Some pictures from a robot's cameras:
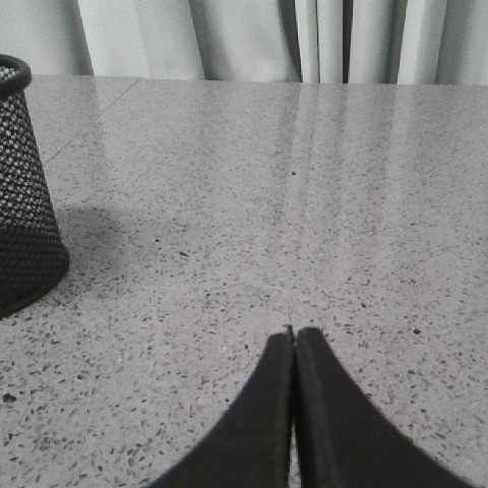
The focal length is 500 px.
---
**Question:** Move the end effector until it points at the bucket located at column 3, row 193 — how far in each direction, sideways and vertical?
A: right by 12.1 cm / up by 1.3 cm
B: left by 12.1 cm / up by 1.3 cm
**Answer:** B

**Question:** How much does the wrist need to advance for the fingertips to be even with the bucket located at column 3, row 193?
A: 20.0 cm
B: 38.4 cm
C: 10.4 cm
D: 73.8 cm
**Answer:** C

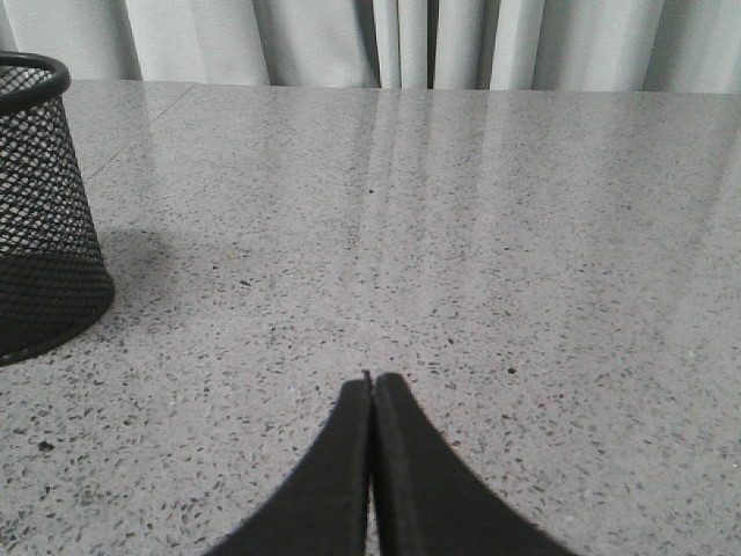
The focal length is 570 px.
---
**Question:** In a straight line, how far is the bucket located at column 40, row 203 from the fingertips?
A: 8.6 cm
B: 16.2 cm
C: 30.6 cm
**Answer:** B

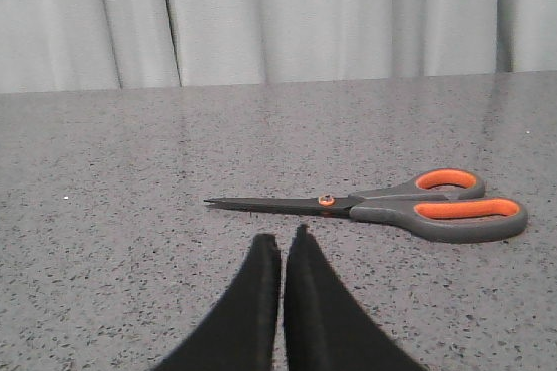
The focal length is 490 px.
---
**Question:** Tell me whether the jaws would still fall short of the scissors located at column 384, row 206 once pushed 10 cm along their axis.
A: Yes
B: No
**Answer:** A

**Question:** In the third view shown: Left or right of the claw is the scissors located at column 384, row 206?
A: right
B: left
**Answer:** A

